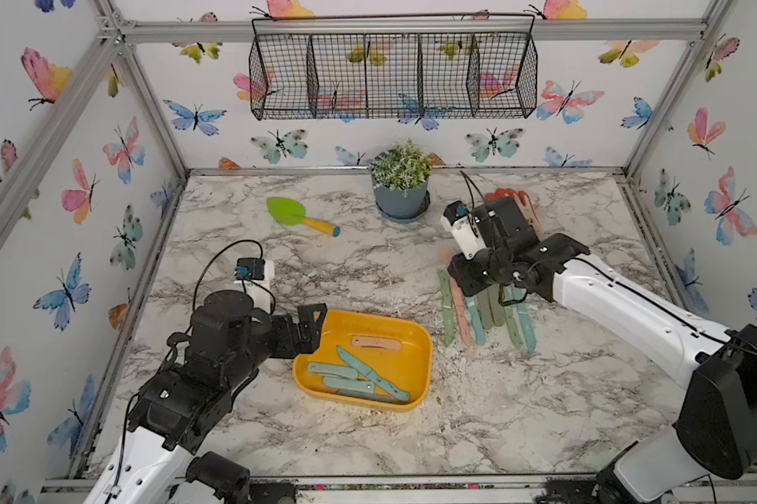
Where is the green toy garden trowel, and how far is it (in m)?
(289, 211), 1.155 m
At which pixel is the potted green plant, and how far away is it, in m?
(401, 173), 1.012 m
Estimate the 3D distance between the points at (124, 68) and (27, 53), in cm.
24.1
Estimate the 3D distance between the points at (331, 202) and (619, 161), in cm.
76.0
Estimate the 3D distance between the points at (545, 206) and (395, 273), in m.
0.419
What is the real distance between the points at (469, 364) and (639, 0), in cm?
77.9
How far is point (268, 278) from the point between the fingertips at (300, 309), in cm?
11.3
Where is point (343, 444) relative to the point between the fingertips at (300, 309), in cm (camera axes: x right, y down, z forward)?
6.2, 24.7, 6.7
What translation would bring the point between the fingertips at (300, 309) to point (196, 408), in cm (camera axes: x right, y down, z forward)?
-6.5, 5.5, -25.4
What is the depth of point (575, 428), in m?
0.835
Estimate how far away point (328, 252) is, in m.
1.078
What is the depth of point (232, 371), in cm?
57.2
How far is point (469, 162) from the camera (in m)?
1.271
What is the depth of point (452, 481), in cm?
78.3
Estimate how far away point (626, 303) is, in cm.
51.9
